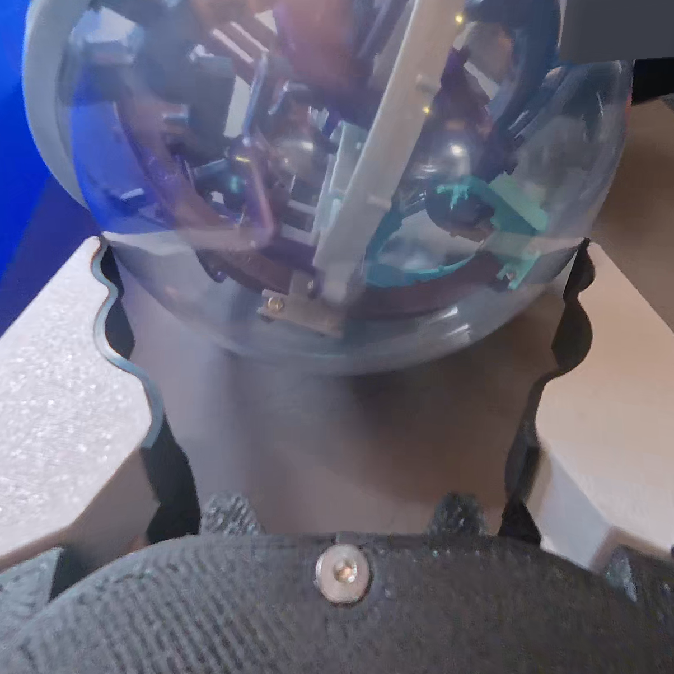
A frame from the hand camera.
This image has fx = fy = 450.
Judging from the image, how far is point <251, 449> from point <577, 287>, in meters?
about 0.120 meters
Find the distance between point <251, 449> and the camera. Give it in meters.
about 0.171 meters
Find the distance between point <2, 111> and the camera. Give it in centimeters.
about 17.7 centimeters
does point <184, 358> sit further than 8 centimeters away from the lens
yes
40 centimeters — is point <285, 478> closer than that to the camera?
yes
